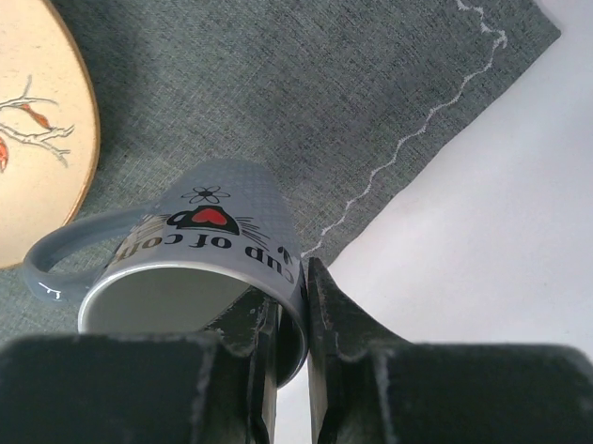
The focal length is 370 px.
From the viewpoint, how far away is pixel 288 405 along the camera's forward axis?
0.308 m

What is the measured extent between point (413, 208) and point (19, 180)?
233 mm

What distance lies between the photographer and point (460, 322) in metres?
0.263

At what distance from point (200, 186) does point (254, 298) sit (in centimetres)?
5.2

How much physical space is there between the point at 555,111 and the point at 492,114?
0.034 metres

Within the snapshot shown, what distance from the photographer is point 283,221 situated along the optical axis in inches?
5.36

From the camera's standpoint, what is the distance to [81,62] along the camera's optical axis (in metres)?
0.170

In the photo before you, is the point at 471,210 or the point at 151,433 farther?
the point at 471,210

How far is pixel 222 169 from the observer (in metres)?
0.150

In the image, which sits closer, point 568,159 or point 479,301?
point 568,159

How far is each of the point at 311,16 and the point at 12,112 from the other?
16.6cm

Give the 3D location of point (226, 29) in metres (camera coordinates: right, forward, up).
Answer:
(-0.035, 0.184, 0.097)

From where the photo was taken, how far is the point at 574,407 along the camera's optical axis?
0.100 feet

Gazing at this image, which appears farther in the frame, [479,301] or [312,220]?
[479,301]

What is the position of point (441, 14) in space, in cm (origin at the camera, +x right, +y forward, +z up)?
(7.1, 17.8, 10.2)

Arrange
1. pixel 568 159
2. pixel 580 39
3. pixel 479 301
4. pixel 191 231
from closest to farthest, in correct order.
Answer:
pixel 191 231, pixel 580 39, pixel 568 159, pixel 479 301

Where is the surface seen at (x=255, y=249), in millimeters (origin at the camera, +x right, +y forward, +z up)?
(-12, 108, -8)

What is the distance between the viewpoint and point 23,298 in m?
0.265

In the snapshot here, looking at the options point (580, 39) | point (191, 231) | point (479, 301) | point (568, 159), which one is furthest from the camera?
point (479, 301)

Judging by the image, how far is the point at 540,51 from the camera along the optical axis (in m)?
0.183

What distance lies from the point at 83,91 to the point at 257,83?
0.085m

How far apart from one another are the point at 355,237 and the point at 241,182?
113mm

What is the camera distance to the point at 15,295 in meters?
0.265
